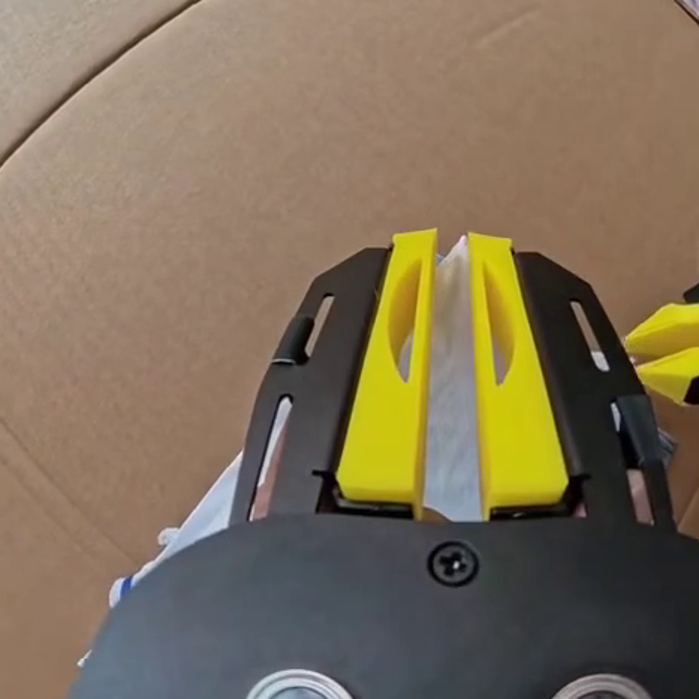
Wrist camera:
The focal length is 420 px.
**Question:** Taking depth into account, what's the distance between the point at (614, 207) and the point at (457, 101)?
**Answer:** 0.136 m.

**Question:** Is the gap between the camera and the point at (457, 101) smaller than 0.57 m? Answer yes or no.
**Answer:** Yes.

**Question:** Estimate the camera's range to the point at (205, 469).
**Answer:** 0.215 m.

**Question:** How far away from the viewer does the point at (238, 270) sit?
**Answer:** 0.217 m.

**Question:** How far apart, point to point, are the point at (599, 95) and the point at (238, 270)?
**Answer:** 0.291 m.

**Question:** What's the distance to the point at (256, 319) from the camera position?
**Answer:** 0.218 m.

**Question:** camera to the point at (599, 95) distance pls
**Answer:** 0.241 m.

